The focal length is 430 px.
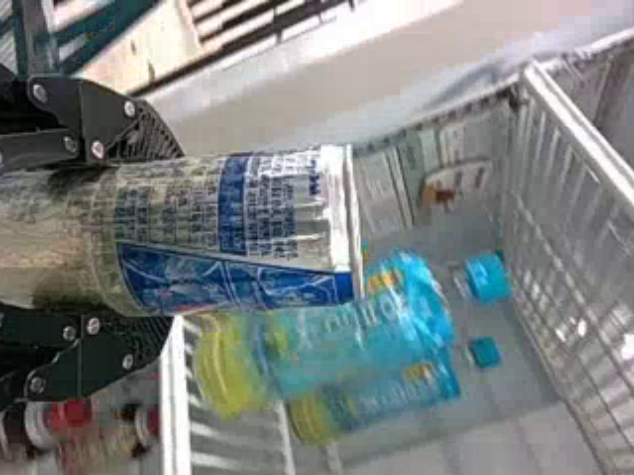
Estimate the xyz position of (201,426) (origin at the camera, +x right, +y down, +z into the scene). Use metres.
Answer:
(-0.072, 0.117, 0.266)

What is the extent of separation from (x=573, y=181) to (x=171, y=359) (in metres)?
0.284

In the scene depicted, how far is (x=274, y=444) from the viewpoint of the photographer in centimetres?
36.5

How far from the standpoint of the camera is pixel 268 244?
0.389 ft

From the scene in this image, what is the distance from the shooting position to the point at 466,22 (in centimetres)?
28.3

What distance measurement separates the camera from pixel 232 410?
0.903 feet

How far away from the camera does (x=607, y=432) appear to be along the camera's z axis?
16.13 inches

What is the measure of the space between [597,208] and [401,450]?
1.204 ft

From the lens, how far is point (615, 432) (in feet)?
1.284

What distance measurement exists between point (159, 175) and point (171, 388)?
0.526 ft

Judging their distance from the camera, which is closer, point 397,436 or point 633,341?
point 633,341

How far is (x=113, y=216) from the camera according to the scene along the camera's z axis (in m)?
0.128

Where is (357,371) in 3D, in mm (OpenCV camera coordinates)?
(25, 83, 267)

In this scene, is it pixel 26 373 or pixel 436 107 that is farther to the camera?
pixel 436 107

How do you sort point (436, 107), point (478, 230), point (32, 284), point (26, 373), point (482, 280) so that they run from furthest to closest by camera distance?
point (478, 230) > point (436, 107) > point (482, 280) > point (32, 284) > point (26, 373)

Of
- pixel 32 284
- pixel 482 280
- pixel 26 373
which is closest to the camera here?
pixel 26 373

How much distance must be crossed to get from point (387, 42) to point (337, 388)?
29.9cm

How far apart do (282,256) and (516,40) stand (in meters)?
0.275

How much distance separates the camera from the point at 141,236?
4.95 inches

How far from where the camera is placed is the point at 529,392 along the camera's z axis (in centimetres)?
50.0

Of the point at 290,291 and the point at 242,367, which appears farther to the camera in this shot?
the point at 242,367

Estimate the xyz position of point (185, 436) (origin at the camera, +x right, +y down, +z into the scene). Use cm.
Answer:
(-7.2, 10.9, 23.6)
